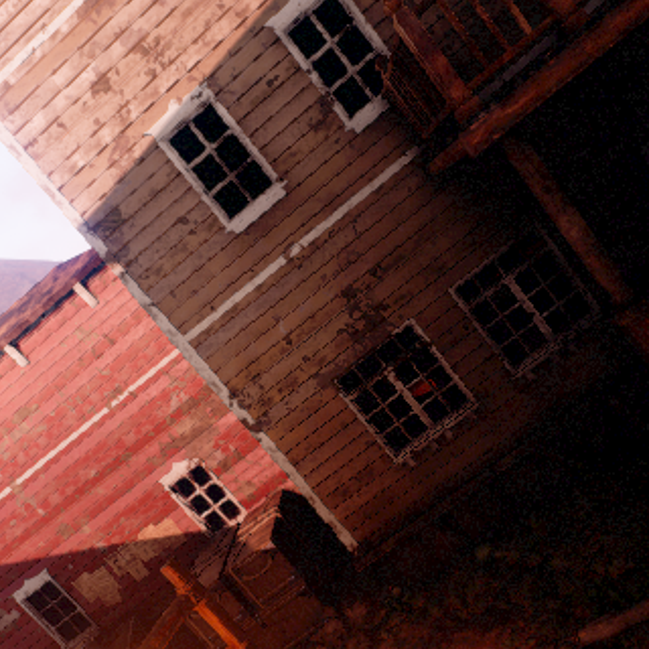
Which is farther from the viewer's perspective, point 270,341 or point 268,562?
point 268,562

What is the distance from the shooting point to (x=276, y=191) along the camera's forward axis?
334 inches

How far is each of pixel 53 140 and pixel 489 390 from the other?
661cm

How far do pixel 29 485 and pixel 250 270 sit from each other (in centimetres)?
715

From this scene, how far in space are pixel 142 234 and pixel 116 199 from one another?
1.79 ft

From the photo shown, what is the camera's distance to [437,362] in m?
8.94

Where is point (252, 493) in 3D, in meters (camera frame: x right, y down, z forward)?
(-1.38, 3.28, 12.26)

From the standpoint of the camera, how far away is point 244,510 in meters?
12.3

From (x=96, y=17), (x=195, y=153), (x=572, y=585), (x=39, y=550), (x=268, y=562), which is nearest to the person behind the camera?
(x=572, y=585)

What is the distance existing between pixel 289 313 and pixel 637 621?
17.5 ft

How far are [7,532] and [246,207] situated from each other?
868cm

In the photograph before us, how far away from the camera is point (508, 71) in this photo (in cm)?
820

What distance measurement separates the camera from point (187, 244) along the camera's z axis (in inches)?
341

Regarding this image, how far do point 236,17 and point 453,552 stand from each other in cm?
777

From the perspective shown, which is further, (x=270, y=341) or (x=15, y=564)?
(x=15, y=564)

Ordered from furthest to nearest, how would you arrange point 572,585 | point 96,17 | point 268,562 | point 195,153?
point 195,153, point 268,562, point 96,17, point 572,585

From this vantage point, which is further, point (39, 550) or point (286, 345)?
point (39, 550)

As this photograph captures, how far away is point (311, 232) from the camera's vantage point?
337 inches

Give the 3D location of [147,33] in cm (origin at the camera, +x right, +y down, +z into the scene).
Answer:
(-220, -358, 830)

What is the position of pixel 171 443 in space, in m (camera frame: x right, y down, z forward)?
(-2.90, 2.28, 12.17)

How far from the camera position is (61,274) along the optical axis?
12539 millimetres

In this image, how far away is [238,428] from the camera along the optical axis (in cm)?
1206

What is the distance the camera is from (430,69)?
5.24m
